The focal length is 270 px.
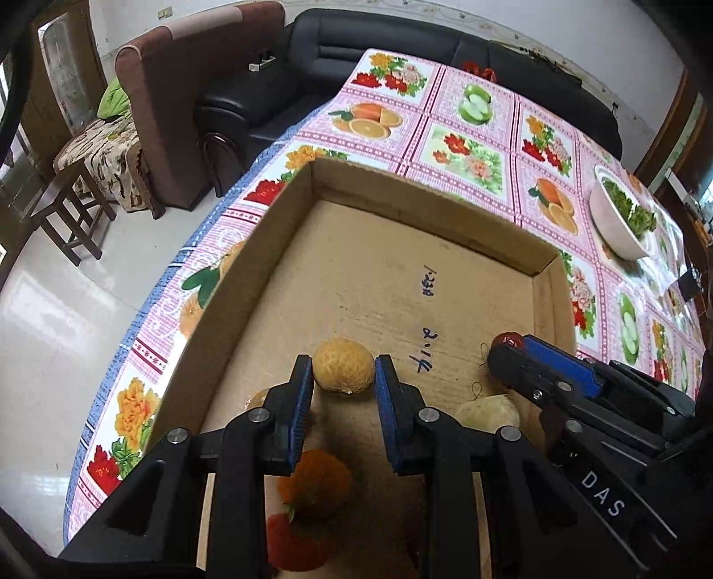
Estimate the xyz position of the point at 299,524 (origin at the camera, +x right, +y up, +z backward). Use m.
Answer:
(-0.023, -0.119, -0.102)

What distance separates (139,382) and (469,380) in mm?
204

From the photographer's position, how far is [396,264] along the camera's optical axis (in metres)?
0.181

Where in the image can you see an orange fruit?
[314, 483]

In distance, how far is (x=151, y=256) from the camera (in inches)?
42.79

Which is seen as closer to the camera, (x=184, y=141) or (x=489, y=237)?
(x=489, y=237)

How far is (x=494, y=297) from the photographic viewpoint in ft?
0.579

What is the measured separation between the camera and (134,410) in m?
0.121

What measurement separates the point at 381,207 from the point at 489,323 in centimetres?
11.2

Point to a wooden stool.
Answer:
(67,209)

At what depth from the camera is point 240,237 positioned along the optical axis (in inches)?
7.34

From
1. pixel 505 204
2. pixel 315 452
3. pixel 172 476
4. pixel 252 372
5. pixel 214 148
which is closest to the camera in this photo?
pixel 172 476

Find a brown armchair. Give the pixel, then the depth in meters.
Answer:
(178, 89), 0.713 meters

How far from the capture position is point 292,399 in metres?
0.091

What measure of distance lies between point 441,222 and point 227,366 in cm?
17.0

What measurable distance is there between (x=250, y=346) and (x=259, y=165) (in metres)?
0.173

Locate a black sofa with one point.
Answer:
(357, 49)

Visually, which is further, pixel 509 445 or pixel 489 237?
pixel 489 237

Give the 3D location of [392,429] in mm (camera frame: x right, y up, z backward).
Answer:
(15, -43, -78)

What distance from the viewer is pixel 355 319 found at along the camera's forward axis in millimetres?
160

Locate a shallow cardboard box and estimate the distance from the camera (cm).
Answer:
[401, 267], 18.1 cm

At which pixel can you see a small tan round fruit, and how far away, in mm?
[343, 366], 111 mm

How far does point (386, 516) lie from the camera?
0.108m
